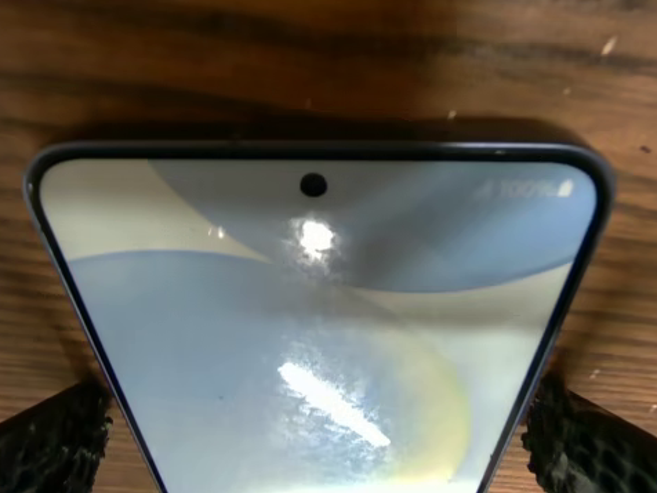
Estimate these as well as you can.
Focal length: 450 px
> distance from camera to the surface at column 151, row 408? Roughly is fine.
86 millimeters
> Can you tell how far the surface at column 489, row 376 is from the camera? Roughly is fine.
79 millimeters
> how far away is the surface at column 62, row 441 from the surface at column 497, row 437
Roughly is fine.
83 millimeters
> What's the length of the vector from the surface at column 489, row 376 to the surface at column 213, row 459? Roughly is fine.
61 millimeters
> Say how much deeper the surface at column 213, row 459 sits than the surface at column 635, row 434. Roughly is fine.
25 millimeters
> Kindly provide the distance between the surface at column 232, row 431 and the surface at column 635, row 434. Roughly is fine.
72 millimeters
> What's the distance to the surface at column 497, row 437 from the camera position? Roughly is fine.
91 millimeters
